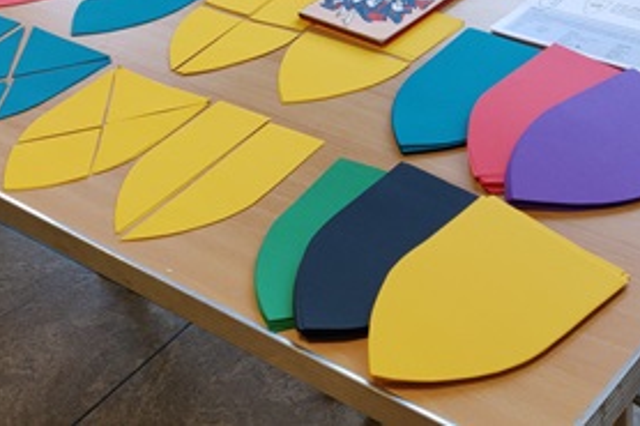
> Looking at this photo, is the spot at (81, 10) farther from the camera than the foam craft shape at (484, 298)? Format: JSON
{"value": true}
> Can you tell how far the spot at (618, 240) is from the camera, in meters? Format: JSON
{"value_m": 1.75}
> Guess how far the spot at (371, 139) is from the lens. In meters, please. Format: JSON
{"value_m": 1.93}
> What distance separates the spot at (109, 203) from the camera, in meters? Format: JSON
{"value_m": 1.91}
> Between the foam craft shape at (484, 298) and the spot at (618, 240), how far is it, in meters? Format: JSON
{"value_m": 0.14}
